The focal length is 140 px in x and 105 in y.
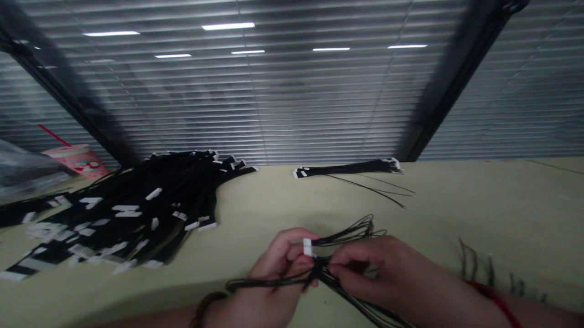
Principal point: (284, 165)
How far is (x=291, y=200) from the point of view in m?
0.339

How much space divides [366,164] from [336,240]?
0.416 m

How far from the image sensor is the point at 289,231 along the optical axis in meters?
0.167

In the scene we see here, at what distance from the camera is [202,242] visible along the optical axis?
0.253 m

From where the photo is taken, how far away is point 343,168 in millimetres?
489

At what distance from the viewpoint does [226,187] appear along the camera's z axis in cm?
40.9

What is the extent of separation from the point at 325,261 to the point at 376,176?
14.54 inches

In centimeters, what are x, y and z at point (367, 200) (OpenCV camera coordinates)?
(19.2, 10.7, 33.5)

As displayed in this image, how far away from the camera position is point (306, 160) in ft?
1.807

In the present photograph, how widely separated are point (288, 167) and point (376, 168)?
11.34 inches

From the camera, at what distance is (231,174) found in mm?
471

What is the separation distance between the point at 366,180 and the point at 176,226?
47.5 centimetres

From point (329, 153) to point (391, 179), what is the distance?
218 mm

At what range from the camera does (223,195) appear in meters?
0.367

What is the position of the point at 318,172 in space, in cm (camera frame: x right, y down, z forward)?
(11.2, 3.0, 47.1)

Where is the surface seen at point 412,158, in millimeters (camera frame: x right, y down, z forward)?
(457, -32, 515)

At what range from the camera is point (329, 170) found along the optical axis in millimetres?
482

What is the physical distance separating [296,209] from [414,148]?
0.499 m
